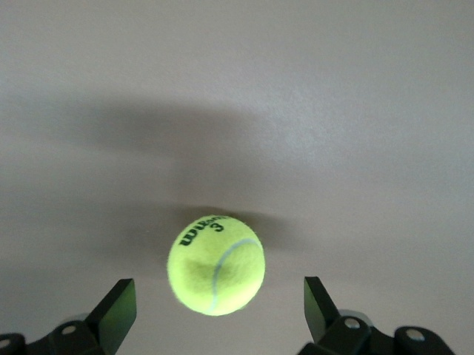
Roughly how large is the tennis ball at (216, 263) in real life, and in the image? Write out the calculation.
Real span ~ 6.4 cm
Opposite edges: (216, 215), (216, 315)
Span in the image = 315 - 215 = 100 px
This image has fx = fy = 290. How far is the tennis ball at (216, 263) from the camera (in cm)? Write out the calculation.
Distance from the camera = focal length * real span / span in the image = 290 * 6.4 / 100 = 18.6 cm
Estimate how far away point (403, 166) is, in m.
0.224
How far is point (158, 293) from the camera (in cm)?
23.5
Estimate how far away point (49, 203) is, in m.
0.218
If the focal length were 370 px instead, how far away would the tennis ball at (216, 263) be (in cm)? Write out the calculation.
Distance from the camera = focal length * real span / span in the image = 370 * 6.4 / 100 = 23.7 cm
